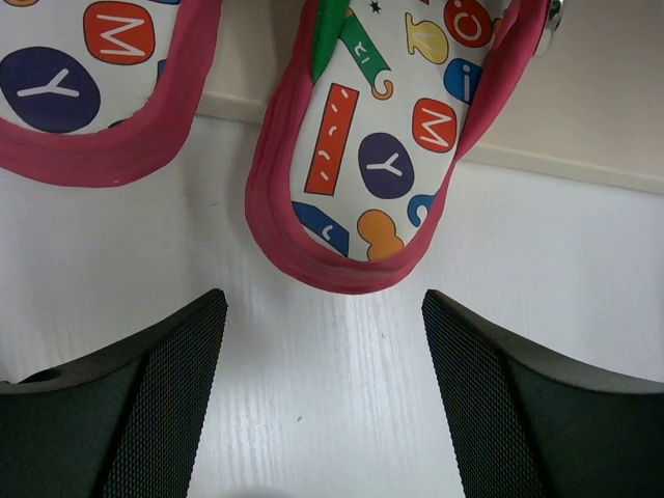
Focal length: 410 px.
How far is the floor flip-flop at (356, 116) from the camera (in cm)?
17.3
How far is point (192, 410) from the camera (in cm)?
11.4
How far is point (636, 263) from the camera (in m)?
0.298
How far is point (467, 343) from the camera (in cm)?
10.6
